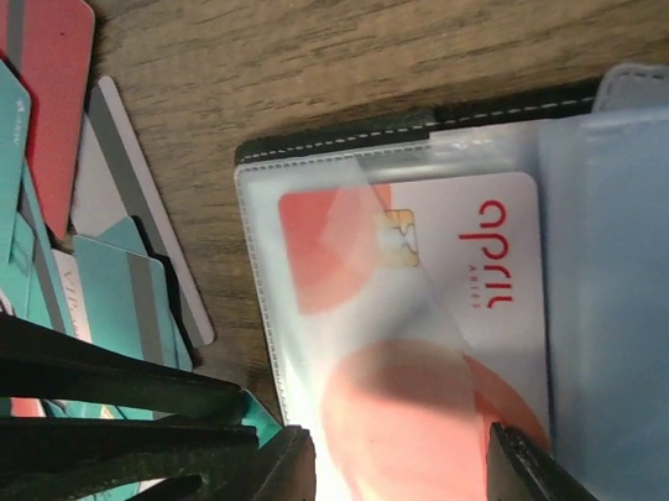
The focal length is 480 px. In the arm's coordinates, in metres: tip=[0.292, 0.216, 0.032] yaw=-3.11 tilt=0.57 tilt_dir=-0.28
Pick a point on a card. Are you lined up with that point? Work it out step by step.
Card: pixel (47, 21)
Spot straight below the gripper: (422, 433)
Error right in the image: about -0.137 m
Error up in the image: about 0.097 m
Image right, in the arm's axes = (cos(yaw), sin(yaw)) = (cos(-3.11), sin(-3.11)) = (-1.000, -0.032)
Image up, in the arm's axes = (-sin(yaw), cos(yaw)) = (0.032, -1.000)
Move = error right * image right + error up * image up = -0.137 * (-1.000, -0.032) + 0.097 * (0.032, -1.000) = (0.140, -0.093) m
Goal = tip + move = (0.292, 0.216) + (0.140, -0.093) = (0.432, 0.123) m
Distance to move = sqrt(0.140^2 + (-0.093)^2) = 0.168 m
Lined up (within 0.02 m)? 0.168 >= 0.02, so no
